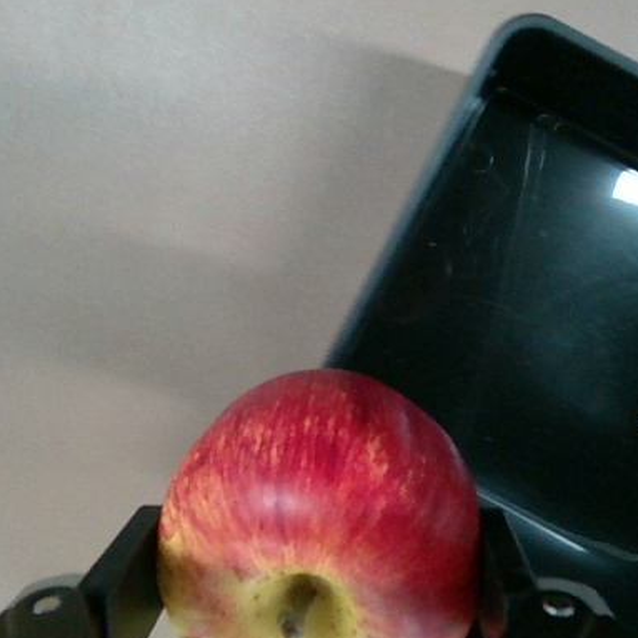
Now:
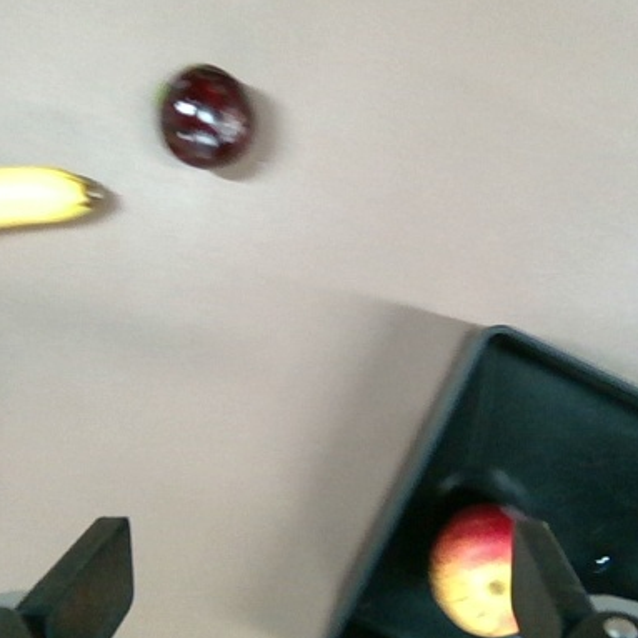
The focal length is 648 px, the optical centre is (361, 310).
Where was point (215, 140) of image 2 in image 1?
out of view
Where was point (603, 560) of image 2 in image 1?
out of view
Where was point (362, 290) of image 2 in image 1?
[333, 30]
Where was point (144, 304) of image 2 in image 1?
[32, 51]
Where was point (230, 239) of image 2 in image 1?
out of view
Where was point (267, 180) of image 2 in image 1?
out of view
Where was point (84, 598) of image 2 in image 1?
on the gripper
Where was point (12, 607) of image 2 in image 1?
on the gripper
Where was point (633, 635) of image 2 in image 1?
on the gripper
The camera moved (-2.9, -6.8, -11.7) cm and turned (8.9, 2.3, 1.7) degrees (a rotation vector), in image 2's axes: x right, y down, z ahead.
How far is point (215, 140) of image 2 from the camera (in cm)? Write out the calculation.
In image 1: out of view, so can't triangulate
Estimated depth ≈ 38.3 cm
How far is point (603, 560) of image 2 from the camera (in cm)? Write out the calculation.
In image 1: out of view, so can't triangulate
Estimated depth ≈ 43.6 cm
